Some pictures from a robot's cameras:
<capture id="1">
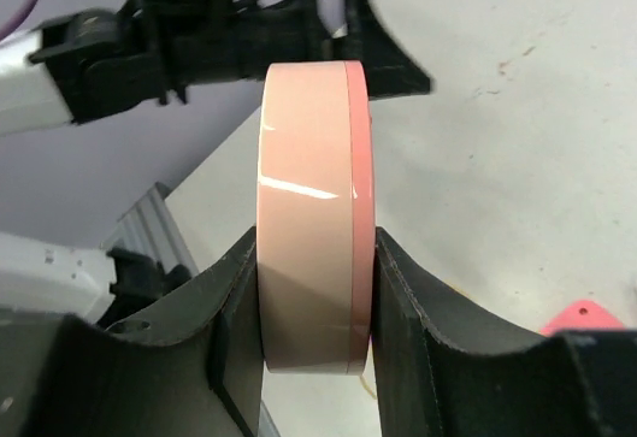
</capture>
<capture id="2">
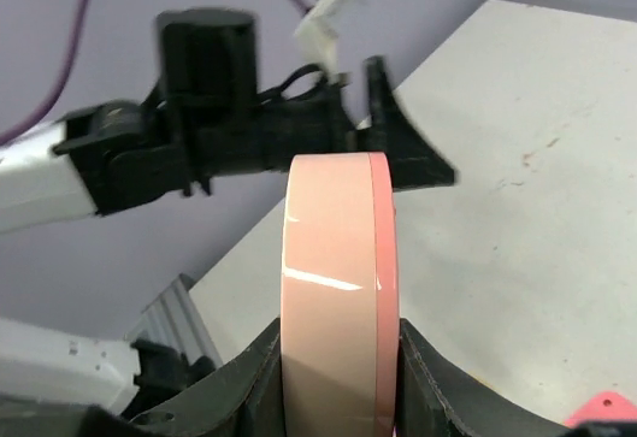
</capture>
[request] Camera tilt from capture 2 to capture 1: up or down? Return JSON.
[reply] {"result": "down"}
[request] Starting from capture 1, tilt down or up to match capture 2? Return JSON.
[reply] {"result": "up"}
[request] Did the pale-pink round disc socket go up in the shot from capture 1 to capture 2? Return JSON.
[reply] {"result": "no"}
